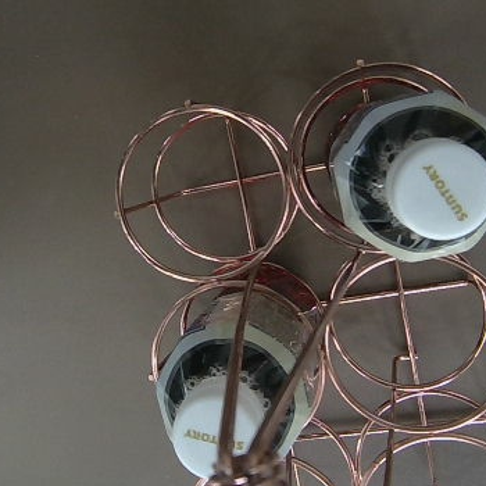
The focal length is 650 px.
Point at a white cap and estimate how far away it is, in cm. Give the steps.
Pixel: (439, 182)
Endpoints: (440, 138), (440, 239)
Span in the image = 239 - 138 = 101 px
True span ≈ 3.1 cm
Distance from the camera = focal length * true span / span in the image = 650 * 3.1 / 101 = 20.0 cm
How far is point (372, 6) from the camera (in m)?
0.398
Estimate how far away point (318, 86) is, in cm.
41.0
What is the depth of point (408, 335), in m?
0.412
